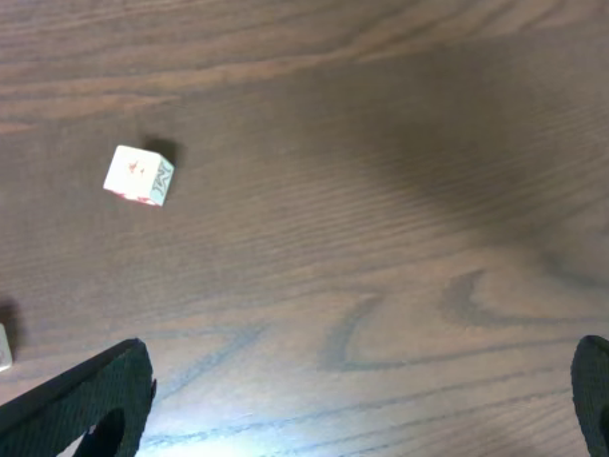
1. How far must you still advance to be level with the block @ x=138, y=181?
193 millimetres
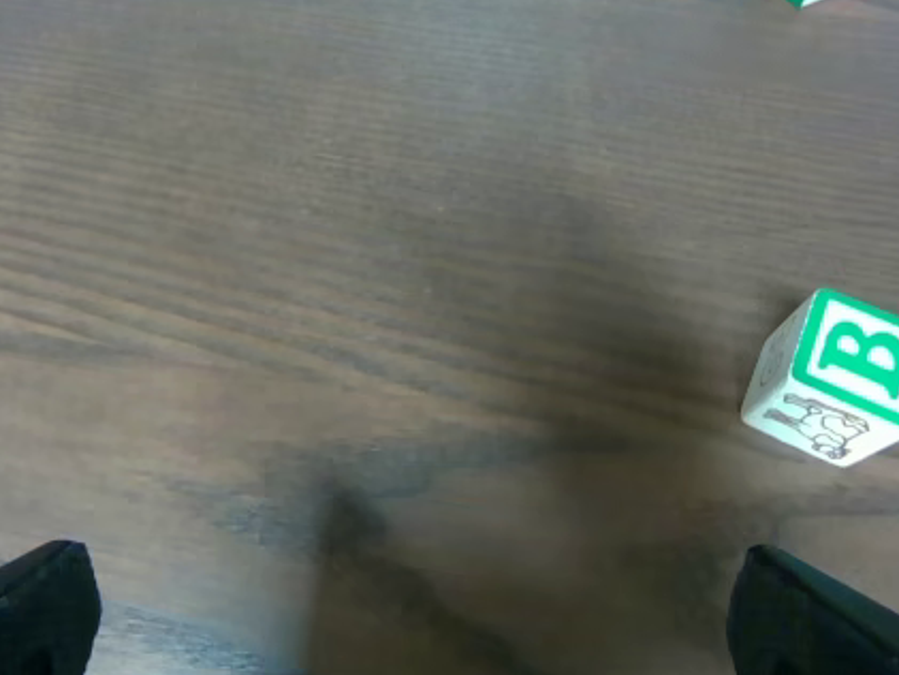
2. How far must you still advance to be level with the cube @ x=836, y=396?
69 millimetres
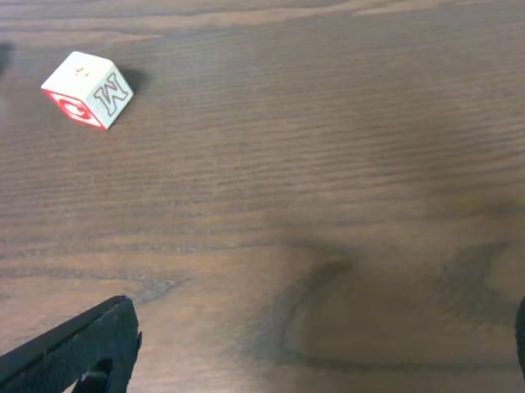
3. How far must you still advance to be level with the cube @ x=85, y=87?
147 millimetres
